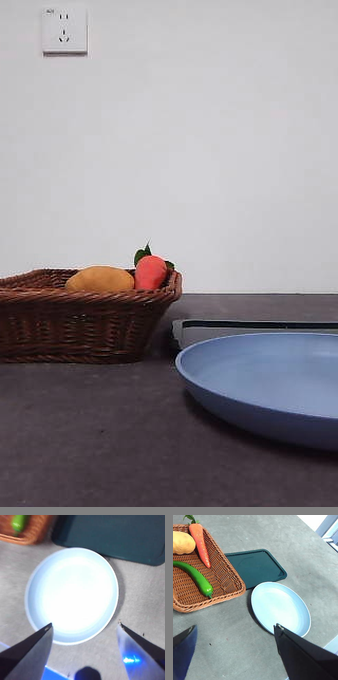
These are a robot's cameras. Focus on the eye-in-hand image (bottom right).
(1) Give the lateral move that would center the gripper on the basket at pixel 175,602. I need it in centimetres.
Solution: From here, 12 centimetres to the left.
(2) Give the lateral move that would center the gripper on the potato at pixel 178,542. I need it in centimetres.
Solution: From here, 16 centimetres to the left.
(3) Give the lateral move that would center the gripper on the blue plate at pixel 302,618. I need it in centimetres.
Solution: From here, 20 centimetres to the right.
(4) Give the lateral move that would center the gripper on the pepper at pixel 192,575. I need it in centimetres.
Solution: From here, 11 centimetres to the left.
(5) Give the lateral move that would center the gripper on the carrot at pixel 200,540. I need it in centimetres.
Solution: From here, 11 centimetres to the left.
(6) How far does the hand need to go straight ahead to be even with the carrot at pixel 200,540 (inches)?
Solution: 15 inches in the pointing direction.
